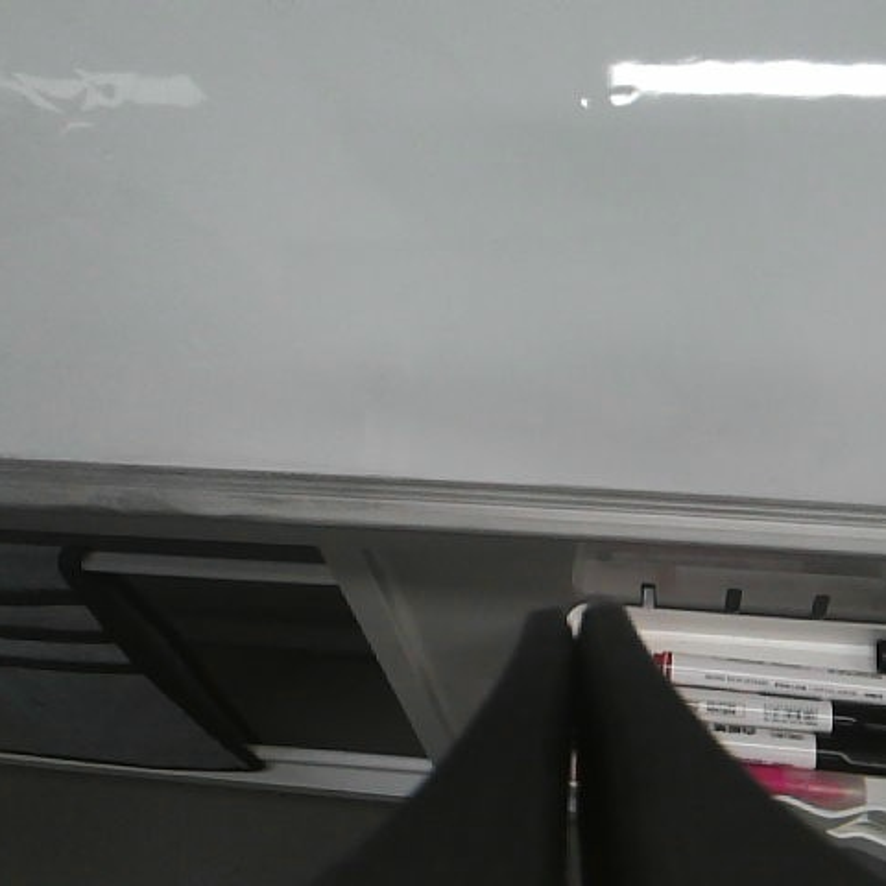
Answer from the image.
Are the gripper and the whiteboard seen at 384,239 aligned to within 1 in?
nope
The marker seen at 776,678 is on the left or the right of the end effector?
right
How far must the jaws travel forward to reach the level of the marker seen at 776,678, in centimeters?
25.4 cm
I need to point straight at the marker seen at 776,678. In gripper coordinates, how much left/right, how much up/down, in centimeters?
right 9.4 cm; down 18.8 cm
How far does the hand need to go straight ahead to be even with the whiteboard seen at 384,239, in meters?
0.200 m
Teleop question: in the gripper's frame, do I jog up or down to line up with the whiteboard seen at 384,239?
up
